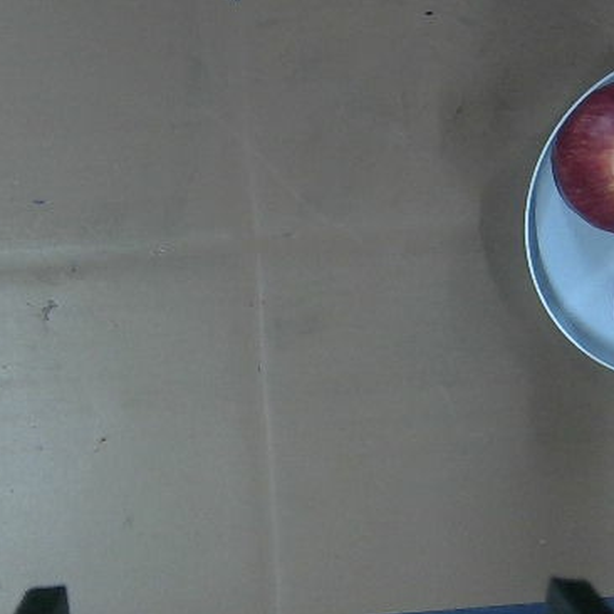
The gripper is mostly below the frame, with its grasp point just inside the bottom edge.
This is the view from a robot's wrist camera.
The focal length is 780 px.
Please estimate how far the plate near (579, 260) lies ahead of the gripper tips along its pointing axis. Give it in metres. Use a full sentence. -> Moving straight along its axis, the tool tip reaches the level of the plate near (579, 260) after 0.289 m.
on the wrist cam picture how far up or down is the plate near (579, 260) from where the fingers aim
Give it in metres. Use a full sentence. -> In the eye-in-hand camera, the up/down gap between the gripper's aim and the plate near (579, 260) is 0.066 m up.
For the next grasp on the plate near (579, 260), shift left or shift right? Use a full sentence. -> To grasp the plate near (579, 260), the jaws have to slide right.
